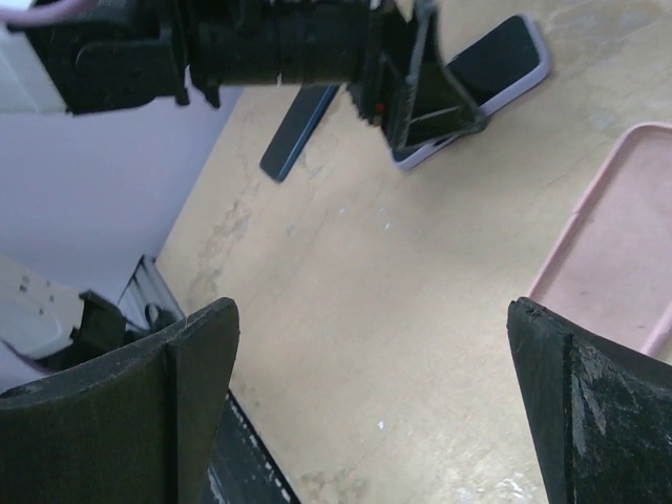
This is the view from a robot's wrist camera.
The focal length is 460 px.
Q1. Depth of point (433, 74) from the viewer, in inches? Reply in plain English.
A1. Roughly 12.0 inches from the viewpoint.

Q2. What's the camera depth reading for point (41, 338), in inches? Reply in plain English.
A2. Depth: 18.6 inches.

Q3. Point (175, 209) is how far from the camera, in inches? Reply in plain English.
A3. Point (175, 209) sits about 32.4 inches away.

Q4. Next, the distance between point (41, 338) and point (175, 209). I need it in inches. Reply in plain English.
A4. Roughly 15.1 inches in a straight line.

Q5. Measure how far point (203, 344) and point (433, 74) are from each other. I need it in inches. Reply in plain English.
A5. ~10.0 inches

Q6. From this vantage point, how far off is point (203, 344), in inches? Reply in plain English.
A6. Roughly 4.8 inches from the viewpoint.

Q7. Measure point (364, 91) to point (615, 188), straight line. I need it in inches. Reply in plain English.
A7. roughly 6.8 inches

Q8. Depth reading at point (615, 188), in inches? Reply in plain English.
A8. 10.2 inches.

